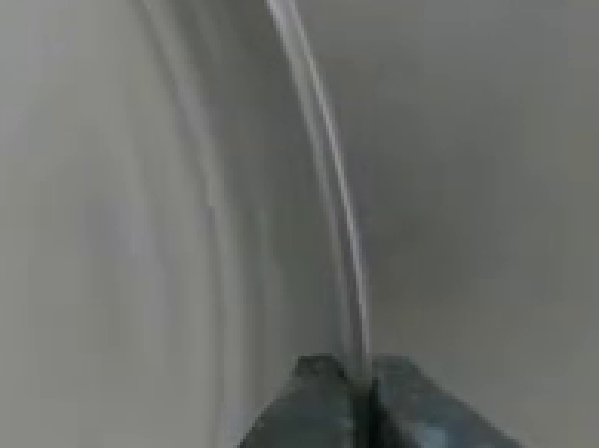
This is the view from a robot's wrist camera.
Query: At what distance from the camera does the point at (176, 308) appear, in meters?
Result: Roughly 0.144 meters from the viewpoint.
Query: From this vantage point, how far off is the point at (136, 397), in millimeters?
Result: 146 millimeters from the camera.
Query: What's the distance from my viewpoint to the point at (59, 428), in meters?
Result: The camera is 0.149 meters from the point at (59, 428).
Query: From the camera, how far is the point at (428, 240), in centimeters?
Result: I'd say 19.6 centimeters.
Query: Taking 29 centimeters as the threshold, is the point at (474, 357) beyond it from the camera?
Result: no
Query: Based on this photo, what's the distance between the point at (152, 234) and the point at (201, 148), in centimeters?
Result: I get 1.5 centimeters.
